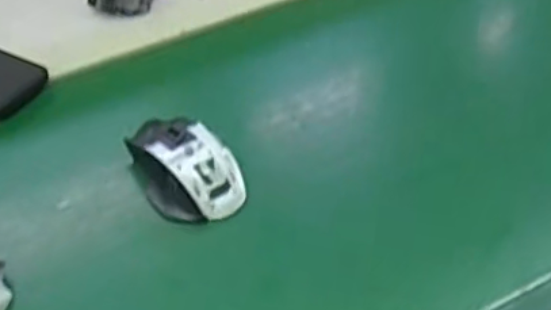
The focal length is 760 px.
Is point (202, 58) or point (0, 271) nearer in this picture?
point (0, 271)

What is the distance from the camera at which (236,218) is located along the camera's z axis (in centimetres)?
58.6

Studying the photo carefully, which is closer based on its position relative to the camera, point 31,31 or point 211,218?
point 211,218

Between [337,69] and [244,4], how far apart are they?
148mm

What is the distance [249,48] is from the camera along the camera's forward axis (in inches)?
30.26

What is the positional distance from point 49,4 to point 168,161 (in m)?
0.270

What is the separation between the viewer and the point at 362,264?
22.29 inches

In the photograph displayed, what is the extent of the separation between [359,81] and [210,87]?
0.719ft

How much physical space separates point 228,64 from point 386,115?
28.1 centimetres

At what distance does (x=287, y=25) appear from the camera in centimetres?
78.6

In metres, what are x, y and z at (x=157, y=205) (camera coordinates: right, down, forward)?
(-0.093, 0.039, 0.591)

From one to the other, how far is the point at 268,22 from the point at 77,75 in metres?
0.200

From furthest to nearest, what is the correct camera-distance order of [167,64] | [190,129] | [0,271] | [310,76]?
1. [310,76]
2. [167,64]
3. [190,129]
4. [0,271]

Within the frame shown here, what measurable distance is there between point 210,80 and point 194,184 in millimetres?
197

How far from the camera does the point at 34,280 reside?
0.535 metres

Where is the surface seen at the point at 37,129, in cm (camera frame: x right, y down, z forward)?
(-20.8, -2.2, 65.2)

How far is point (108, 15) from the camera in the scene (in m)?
0.742

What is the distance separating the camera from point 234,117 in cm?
79.0

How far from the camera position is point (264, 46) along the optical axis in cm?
78.1

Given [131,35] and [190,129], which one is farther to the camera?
[131,35]

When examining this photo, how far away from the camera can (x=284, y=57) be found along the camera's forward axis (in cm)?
80.6

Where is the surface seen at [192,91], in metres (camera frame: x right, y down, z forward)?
(-0.081, -0.062, 0.737)

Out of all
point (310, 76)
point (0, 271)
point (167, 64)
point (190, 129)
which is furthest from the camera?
point (310, 76)
